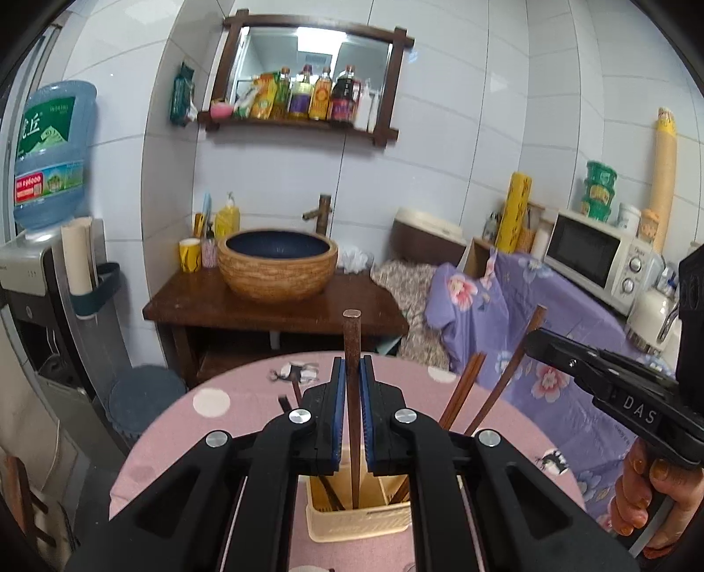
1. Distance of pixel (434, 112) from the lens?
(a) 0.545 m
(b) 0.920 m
(b)
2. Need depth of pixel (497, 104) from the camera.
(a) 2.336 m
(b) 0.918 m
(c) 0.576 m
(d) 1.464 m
(b)
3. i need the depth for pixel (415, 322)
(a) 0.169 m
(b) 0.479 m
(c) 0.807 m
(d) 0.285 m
(c)
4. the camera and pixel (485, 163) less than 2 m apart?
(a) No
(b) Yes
(b)
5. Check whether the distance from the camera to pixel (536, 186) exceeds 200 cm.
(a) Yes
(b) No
(b)
